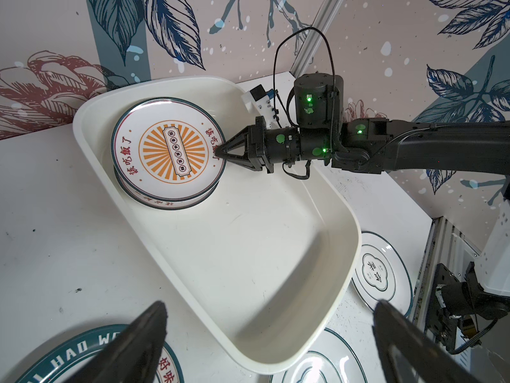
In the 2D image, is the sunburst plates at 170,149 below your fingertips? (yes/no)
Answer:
No
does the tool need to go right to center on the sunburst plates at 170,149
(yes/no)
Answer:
No
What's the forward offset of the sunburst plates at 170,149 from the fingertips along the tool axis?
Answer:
34.0 centimeters
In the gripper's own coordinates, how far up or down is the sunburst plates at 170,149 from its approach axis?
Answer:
3.7 centimeters down
